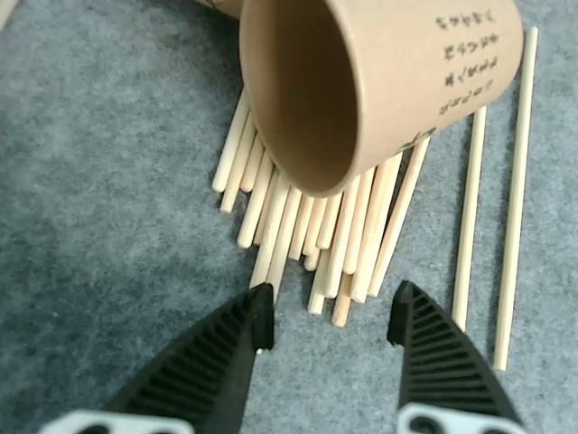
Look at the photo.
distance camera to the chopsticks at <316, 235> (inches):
6.6
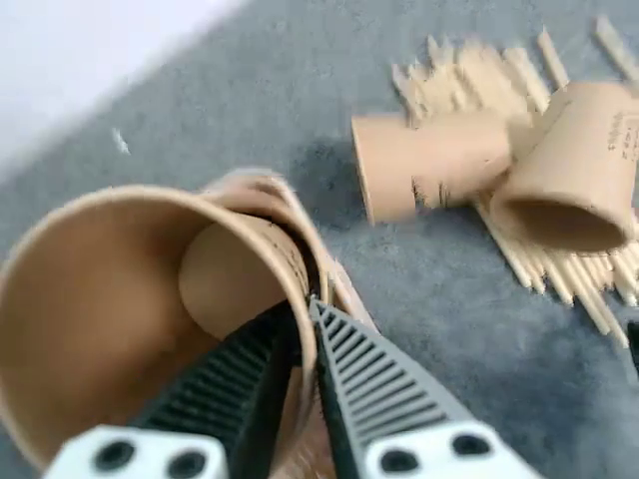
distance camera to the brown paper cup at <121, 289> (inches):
6.1
